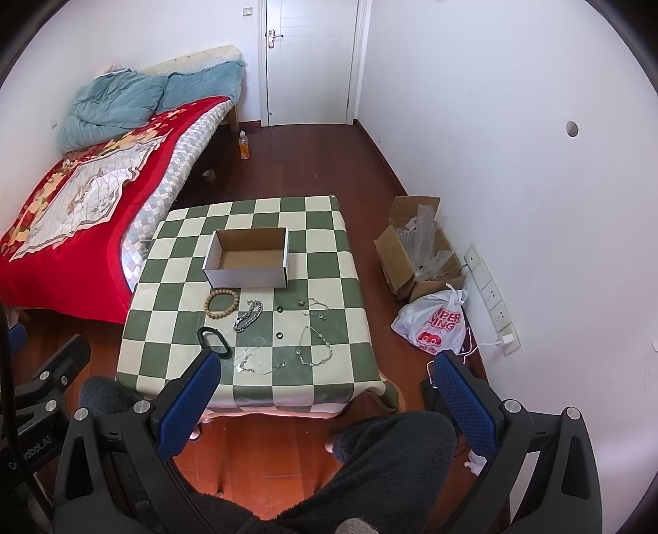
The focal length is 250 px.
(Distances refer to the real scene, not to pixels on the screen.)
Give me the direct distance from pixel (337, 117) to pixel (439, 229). 187.7 cm
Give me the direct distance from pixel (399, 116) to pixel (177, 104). 175.2 cm
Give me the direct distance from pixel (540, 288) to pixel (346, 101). 238.8 cm
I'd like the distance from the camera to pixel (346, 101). 207.0 cm
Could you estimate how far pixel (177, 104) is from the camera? 144.3 cm
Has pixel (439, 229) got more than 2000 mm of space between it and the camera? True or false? false
